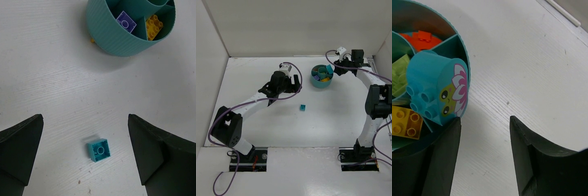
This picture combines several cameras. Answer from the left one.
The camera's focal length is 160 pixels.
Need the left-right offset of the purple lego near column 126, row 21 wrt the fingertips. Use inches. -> right: 2.5
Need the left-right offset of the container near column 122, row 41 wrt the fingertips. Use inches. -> right: 2.3
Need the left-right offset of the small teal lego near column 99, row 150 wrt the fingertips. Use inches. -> right: 0.8
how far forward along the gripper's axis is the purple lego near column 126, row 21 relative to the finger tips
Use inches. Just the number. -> 7.0
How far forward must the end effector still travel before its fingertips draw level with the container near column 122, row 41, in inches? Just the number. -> 6.2
